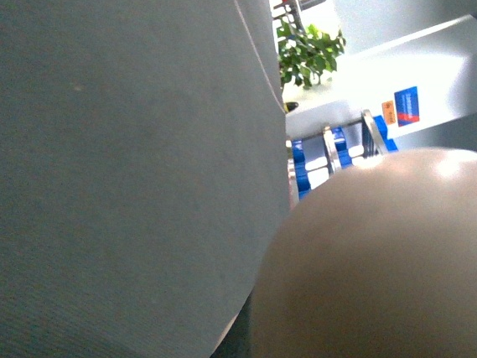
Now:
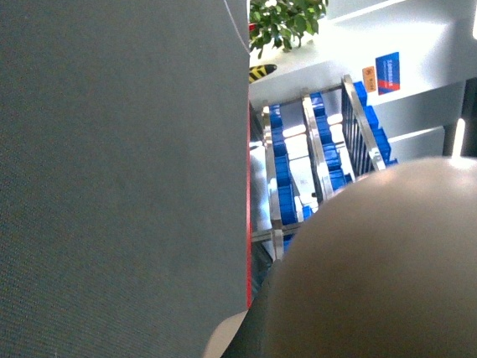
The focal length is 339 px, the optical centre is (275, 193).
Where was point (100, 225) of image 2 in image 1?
[222, 323]
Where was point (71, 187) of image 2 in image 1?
[205, 297]
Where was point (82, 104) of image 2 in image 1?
[203, 224]
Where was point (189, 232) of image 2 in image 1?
hidden
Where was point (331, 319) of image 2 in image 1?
on the gripper
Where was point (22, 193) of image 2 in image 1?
[185, 313]
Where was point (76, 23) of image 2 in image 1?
[193, 156]
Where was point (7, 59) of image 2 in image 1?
[168, 209]
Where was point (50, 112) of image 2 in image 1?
[190, 240]
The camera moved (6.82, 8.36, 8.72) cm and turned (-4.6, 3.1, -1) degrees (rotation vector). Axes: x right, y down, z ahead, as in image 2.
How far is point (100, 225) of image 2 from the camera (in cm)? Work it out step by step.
Same point in image 1: (222, 323)
Lens distortion: small
Corrected for the turn = (222, 323) rotated by (4.6, -3.1, 1) degrees = (203, 293)
Parallax in x = 203 - 100 = 103 px
Pixels from centre = 203 - 275 = -72 px
Depth = (focal length · move right - pixels from centre · move ahead) / parallax = (339 · 6.82 - (-72) · 8.72) / 103 = (2311.98 - (-627.84)) / 103 = 2939.82 / 103 = 28.5 cm
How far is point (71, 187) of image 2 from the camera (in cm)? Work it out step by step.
Same point in image 1: (205, 297)
Lens distortion: small
Corrected for the turn = (205, 297) rotated by (4.6, -3.1, 1) degrees = (186, 268)
Parallax in x = 186 - 71 = 115 px
Pixels from centre = 186 - 275 = -89 px
Depth = (focal length · move right - pixels from centre · move ahead) / parallax = (339 · 6.82 - (-89) · 8.72) / 115 = (2311.98 - (-776.08)) / 115 = 3088.06 / 115 = 26.9 cm
